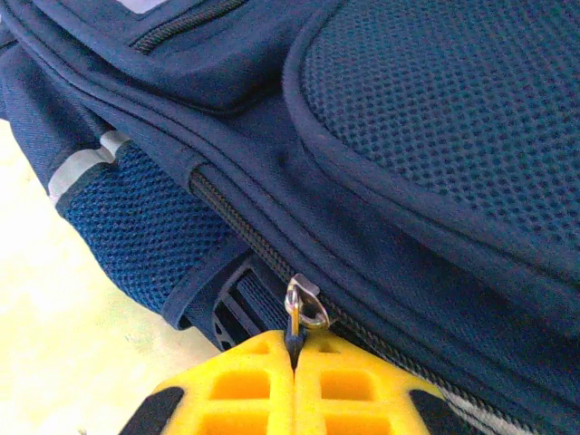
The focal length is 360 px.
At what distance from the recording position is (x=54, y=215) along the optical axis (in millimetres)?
196

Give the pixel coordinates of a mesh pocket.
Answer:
(135, 227)

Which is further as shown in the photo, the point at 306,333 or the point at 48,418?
the point at 48,418

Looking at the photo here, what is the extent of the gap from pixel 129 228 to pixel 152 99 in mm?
48

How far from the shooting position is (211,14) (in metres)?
0.135

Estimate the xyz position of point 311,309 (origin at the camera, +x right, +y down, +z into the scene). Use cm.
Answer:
(0.5, 2.2, 8.4)

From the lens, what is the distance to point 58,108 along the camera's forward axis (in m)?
0.148

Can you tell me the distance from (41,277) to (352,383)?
184 millimetres

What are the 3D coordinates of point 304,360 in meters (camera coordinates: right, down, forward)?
(0.003, 0.029, 0.072)

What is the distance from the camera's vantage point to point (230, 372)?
0.071 meters

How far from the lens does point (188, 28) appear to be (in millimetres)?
134

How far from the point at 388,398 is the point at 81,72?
0.459ft

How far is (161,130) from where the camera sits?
11.1 centimetres

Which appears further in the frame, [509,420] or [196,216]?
[196,216]

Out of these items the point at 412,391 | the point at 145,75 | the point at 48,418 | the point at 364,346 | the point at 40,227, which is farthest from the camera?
the point at 40,227

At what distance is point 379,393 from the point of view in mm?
65

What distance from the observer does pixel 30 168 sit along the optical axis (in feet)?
0.669

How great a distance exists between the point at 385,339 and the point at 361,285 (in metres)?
0.013
